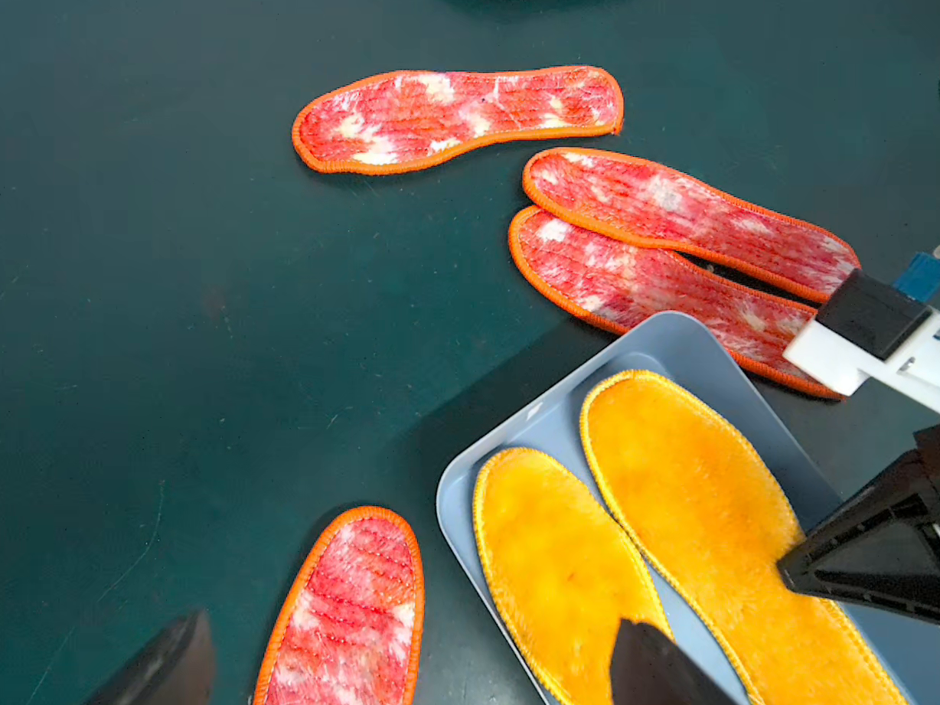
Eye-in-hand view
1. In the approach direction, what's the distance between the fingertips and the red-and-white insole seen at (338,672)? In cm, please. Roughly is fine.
In the gripper's forward direction, the gap from the tips to the red-and-white insole seen at (338,672) measures 10 cm.
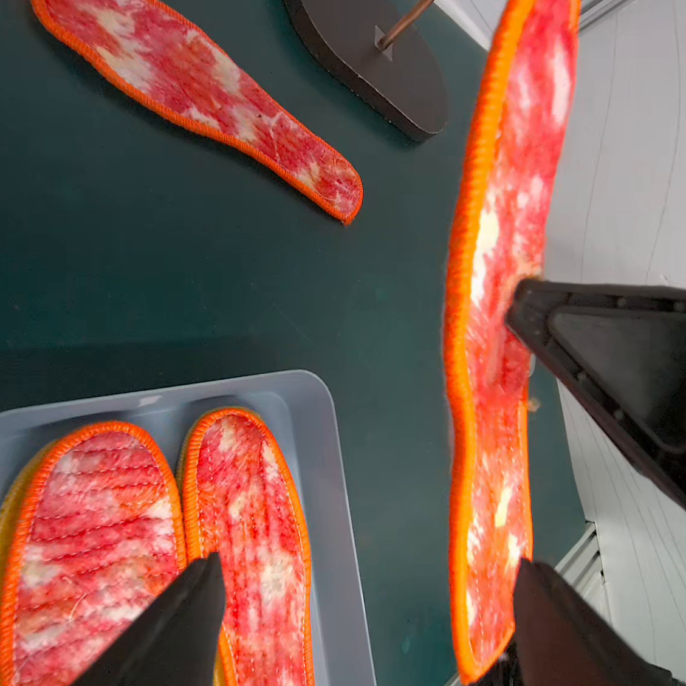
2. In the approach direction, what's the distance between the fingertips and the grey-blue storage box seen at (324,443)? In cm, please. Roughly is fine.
In the gripper's forward direction, the gap from the tips to the grey-blue storage box seen at (324,443) measures 16 cm.
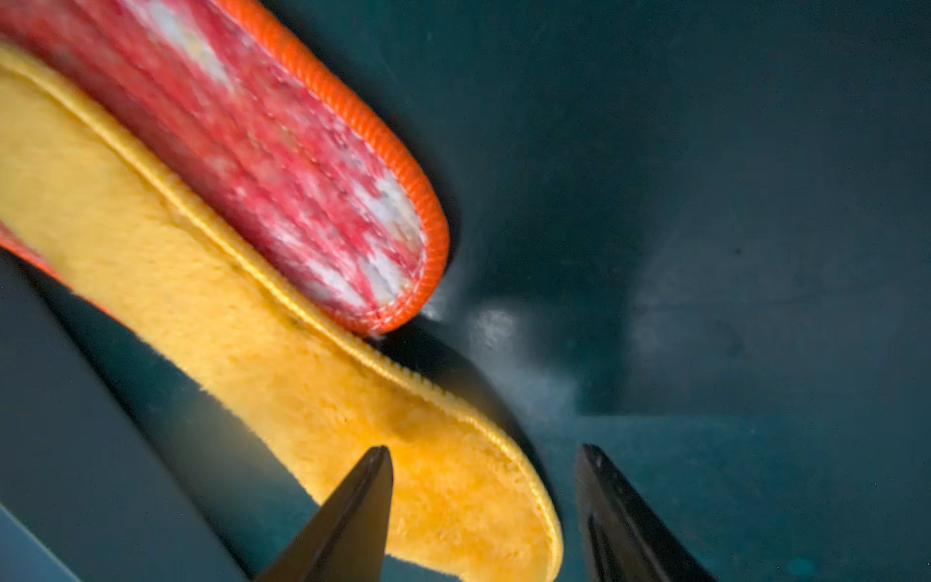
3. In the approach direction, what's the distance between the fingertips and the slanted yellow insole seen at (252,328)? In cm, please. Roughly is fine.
In the gripper's forward direction, the gap from the tips to the slanted yellow insole seen at (252,328) measures 2 cm.
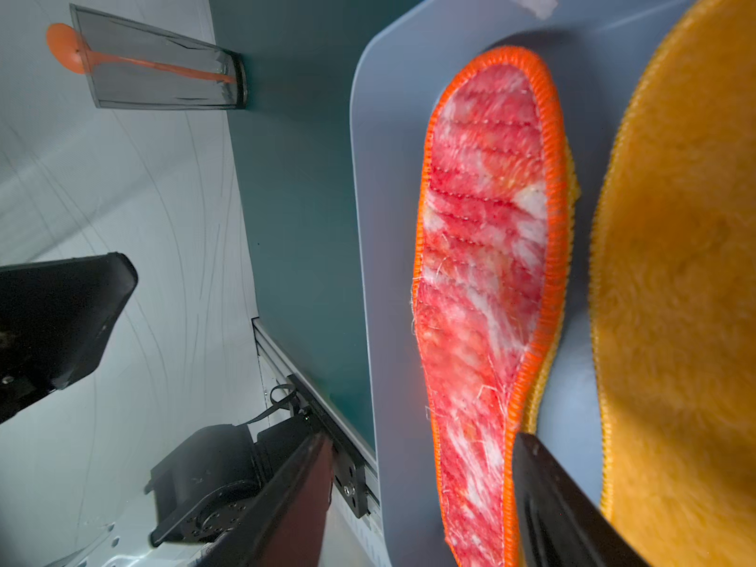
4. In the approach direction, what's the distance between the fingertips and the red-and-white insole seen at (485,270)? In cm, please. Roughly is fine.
In the gripper's forward direction, the gap from the tips to the red-and-white insole seen at (485,270) measures 5 cm.
